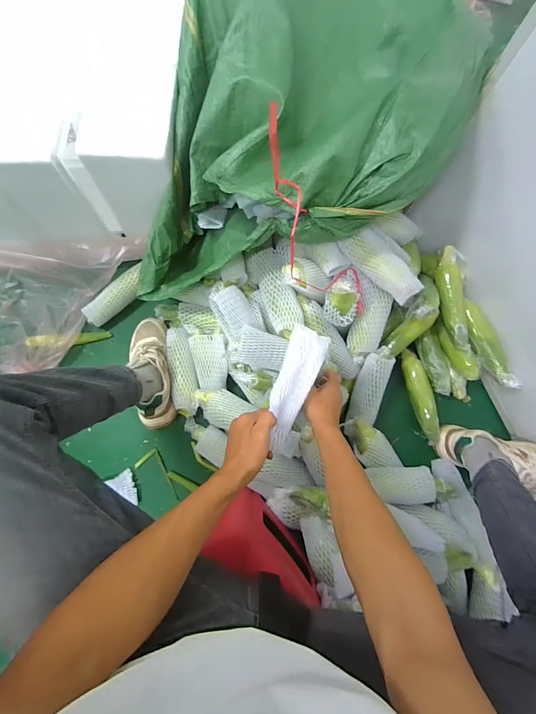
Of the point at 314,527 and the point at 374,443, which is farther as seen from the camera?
the point at 374,443

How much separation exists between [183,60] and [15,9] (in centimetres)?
56.2

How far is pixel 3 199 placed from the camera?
0.661 meters

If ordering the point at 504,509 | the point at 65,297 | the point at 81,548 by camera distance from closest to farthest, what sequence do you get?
the point at 81,548 < the point at 504,509 < the point at 65,297

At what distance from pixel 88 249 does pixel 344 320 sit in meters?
0.677

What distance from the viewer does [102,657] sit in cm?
30.5

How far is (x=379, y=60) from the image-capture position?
0.602 metres

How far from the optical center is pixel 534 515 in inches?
22.40

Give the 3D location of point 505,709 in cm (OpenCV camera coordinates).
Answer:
(24.3, 35.8, 36.3)

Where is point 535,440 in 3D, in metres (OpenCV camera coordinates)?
(0.641, 0.195, 0.803)

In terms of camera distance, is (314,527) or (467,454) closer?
(314,527)

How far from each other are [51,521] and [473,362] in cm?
83.9

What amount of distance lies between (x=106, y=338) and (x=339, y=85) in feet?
2.671

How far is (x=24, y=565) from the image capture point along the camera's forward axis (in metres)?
0.340

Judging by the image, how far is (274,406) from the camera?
521mm

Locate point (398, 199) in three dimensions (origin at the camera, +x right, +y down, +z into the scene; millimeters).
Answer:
(234, -286, 564)

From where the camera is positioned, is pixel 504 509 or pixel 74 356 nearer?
pixel 504 509

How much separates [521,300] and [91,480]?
0.900 meters

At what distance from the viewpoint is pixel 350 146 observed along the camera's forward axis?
0.515 metres

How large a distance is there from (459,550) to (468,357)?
397mm

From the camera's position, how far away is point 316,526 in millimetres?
659

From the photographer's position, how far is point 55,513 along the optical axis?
0.365 meters

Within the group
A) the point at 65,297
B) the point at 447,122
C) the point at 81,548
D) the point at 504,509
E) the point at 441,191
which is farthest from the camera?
the point at 65,297
